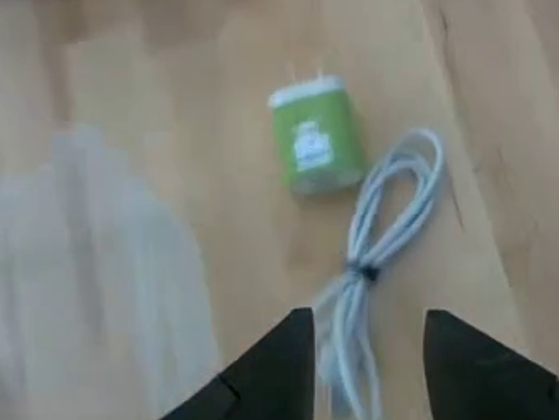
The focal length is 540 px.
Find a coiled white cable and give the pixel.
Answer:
(377, 259)

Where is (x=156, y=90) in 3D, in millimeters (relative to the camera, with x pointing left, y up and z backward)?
(59, 58, -271)

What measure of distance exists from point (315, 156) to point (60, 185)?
136 millimetres

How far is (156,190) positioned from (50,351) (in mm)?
89

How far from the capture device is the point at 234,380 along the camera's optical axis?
0.238ft

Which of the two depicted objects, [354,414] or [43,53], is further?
[43,53]

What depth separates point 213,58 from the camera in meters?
0.268

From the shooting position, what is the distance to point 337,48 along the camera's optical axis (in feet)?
0.833

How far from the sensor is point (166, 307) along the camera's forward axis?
0.808 ft

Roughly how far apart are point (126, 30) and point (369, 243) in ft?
0.538

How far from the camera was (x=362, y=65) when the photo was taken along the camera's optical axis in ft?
0.818

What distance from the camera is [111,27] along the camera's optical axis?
0.933 ft

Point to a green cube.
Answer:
[315,138]

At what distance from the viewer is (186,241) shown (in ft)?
0.823

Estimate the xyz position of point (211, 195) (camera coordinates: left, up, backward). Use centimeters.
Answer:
(3.1, 0.7, -25.3)

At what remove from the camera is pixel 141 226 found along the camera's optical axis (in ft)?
0.845

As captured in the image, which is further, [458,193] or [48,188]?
[48,188]

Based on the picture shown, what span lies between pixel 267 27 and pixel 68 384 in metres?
0.191

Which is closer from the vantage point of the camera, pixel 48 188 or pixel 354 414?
pixel 354 414
